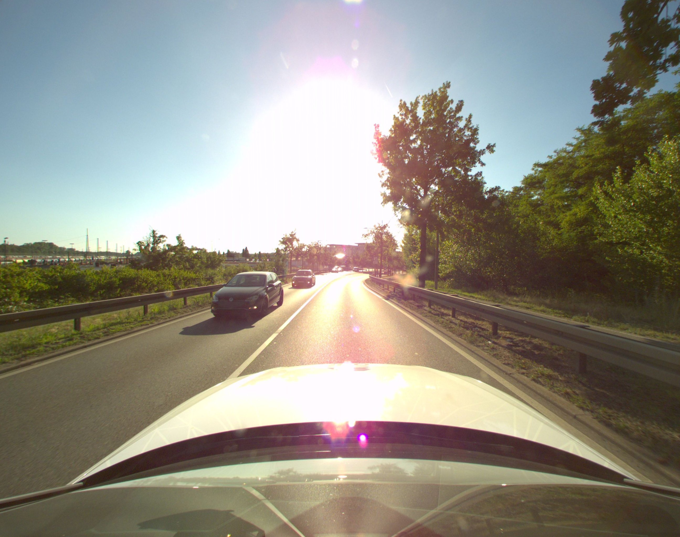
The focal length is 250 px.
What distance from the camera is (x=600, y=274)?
14382mm

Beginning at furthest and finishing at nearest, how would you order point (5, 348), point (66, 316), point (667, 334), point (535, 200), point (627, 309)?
point (535, 200) → point (627, 309) → point (667, 334) → point (66, 316) → point (5, 348)

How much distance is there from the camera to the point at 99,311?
595 centimetres

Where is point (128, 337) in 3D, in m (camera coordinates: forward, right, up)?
(5.98, -5.09, -1.62)

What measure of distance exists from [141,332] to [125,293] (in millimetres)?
7150

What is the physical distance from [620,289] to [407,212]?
10.3 meters

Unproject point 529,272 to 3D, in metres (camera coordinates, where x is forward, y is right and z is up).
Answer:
(13.62, 9.88, -0.31)

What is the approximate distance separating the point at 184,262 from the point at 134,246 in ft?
13.3

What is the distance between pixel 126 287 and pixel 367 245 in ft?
91.9

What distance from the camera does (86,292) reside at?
10.2 meters

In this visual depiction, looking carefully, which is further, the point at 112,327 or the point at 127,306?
the point at 127,306

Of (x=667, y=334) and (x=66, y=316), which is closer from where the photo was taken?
(x=66, y=316)

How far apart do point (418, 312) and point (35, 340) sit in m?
9.13

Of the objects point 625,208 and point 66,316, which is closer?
point 66,316

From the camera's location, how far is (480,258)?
1835 cm

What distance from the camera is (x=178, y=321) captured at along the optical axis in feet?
24.6

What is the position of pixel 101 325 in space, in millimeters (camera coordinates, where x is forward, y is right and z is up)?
(6187, -5913, -1396)

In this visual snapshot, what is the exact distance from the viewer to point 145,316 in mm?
7447

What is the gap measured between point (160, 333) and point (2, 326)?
2391mm

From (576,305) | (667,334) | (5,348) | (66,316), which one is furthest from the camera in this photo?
(576,305)

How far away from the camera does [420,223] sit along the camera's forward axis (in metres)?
12.2

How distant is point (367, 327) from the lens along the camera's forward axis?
6690 millimetres

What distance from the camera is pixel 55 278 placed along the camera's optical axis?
9.79 meters
